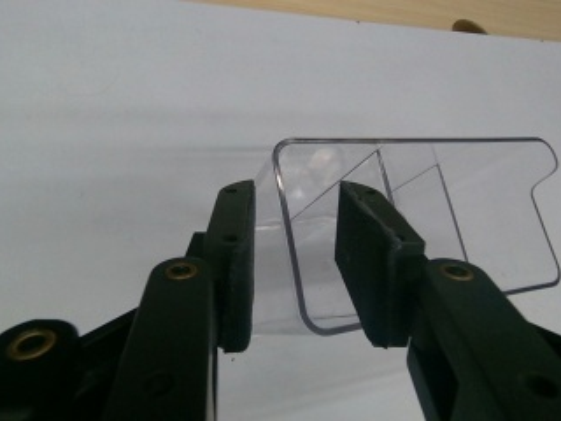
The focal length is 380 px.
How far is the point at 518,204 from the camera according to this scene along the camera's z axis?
6.85 inches

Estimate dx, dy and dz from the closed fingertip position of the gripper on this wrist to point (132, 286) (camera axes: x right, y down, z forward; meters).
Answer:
(-0.081, 0.036, 0.075)

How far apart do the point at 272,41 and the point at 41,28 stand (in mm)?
142

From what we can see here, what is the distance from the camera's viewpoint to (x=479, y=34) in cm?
37.8

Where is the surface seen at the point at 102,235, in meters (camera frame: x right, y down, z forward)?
(-0.090, 0.013, 0.190)

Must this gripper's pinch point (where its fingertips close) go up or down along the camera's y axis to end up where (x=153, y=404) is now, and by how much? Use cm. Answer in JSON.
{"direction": "down", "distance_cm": 2.2}

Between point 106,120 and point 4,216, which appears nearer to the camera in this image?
point 4,216

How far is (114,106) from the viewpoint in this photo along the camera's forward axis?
0.213 meters

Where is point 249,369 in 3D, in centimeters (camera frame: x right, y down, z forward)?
(-1.6, 8.1, 19.3)

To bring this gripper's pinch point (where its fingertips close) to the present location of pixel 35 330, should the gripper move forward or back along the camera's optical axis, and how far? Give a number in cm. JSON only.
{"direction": "back", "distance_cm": 5.3}

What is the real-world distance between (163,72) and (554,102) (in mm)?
338

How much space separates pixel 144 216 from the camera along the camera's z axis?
0.199m

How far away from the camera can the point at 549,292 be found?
0.274 m

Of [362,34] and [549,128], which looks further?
[549,128]

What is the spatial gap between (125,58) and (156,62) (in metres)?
0.018

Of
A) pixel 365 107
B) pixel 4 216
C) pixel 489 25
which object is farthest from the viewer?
pixel 489 25

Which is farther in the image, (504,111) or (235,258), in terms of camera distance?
(504,111)

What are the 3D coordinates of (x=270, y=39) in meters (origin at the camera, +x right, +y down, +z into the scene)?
(-0.007, -0.119, 0.264)

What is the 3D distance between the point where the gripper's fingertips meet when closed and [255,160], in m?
0.126

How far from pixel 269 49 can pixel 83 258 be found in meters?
0.178

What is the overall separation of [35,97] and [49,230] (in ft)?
0.247

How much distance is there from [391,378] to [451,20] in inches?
13.15

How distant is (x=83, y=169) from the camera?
197 millimetres

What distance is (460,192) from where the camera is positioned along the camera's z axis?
0.643 feet

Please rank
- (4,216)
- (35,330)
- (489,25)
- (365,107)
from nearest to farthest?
(35,330) < (4,216) < (365,107) < (489,25)

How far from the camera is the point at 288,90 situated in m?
0.255

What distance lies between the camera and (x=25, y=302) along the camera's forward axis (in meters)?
0.170
